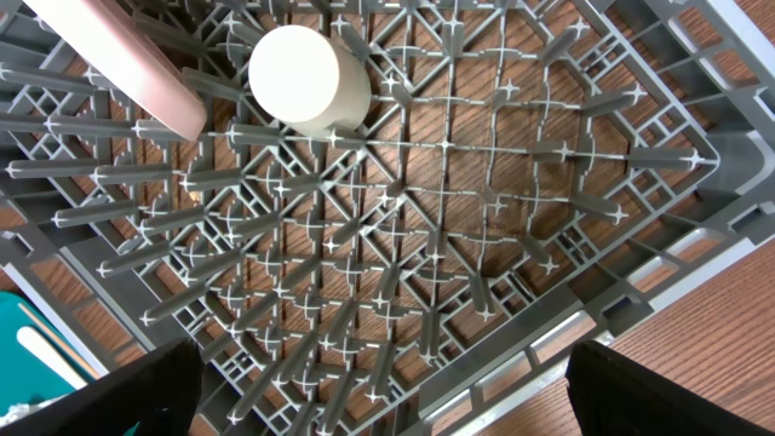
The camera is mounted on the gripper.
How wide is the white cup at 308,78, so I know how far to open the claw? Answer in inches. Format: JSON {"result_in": 2.2}
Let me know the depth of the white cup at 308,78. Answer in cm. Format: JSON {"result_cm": 23.8}
